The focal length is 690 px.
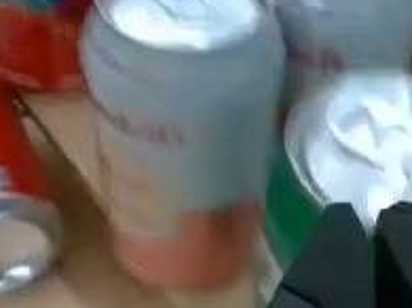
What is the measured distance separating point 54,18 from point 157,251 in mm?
130

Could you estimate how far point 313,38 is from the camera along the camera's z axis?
0.790ft

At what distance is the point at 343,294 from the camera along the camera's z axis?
0.238ft

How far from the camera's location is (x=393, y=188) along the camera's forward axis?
0.161 m

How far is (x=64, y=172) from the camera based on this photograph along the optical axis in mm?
387

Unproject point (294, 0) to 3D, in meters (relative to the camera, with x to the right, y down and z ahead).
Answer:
(0.032, -0.054, 0.238)

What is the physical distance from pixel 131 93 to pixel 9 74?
163 millimetres

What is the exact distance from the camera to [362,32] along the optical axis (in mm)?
238

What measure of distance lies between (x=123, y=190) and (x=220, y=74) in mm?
65

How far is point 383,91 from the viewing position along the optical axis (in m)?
0.179

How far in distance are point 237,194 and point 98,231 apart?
0.447 ft

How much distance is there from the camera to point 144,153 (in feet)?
0.759

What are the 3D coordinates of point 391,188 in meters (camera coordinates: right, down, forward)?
(0.045, 0.008, 0.161)

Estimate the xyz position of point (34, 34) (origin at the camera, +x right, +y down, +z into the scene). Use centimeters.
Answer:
(-7.9, -5.7, 33.7)

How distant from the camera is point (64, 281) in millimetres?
340

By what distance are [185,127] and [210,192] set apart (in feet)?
0.100

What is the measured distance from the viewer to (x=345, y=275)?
0.077m
